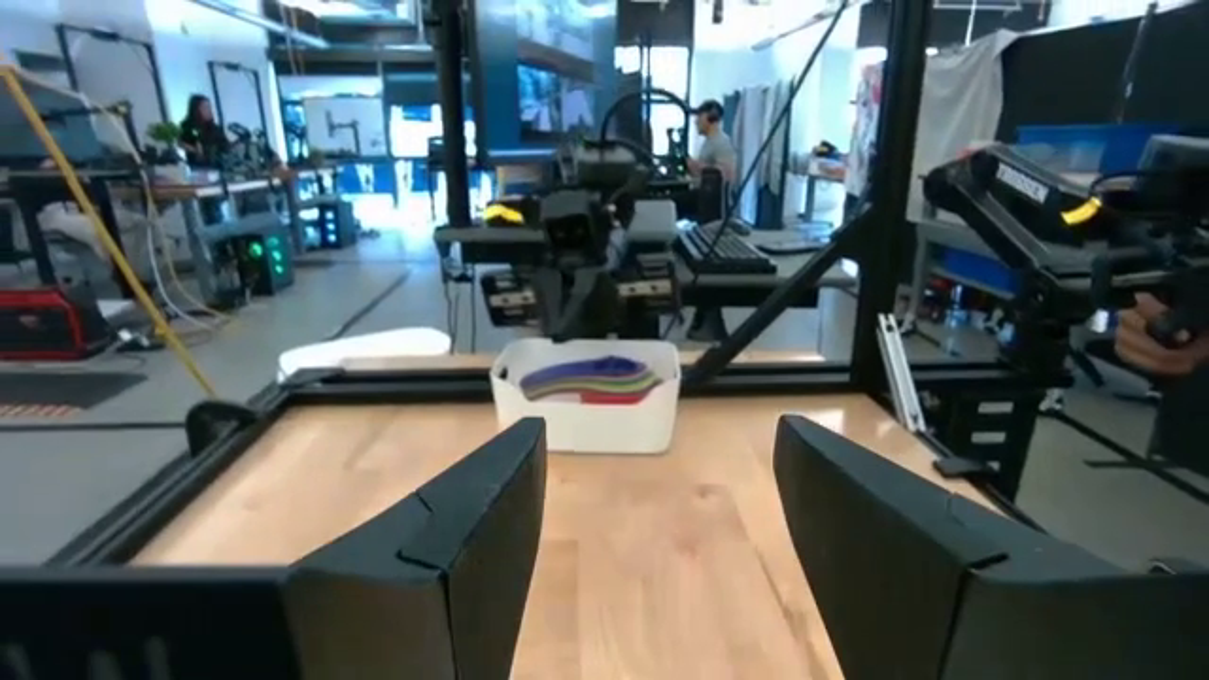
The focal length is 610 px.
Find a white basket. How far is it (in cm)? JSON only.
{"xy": [590, 427], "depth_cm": 62.2}
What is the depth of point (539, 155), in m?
1.217
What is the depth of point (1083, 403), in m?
2.674
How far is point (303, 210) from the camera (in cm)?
540.1
